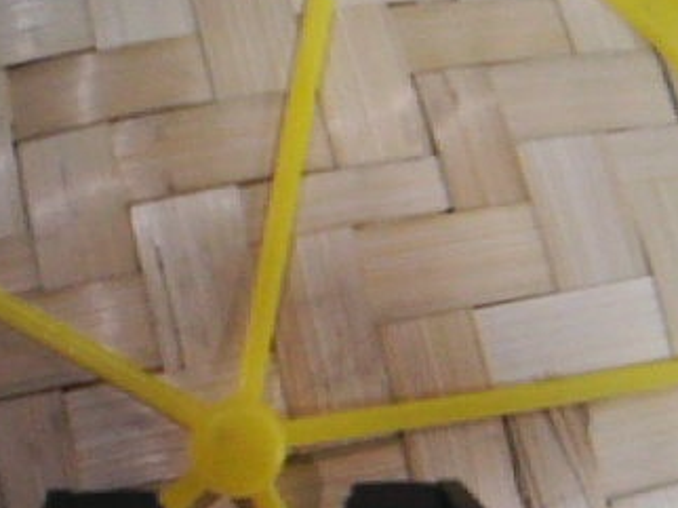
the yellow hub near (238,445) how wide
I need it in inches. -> Approximately 0.6 inches.
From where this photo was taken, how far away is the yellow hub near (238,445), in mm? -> Approximately 156 millimeters.
